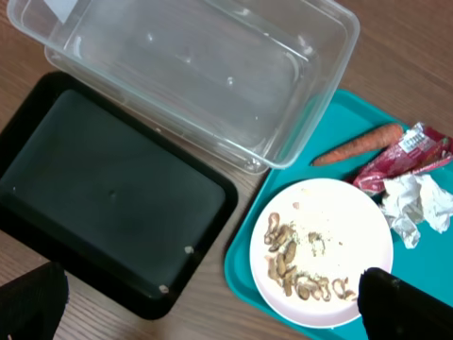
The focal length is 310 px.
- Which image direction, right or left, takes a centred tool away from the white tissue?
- Left.
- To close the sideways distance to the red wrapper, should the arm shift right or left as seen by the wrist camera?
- Right.
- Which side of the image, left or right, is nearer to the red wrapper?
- Right.
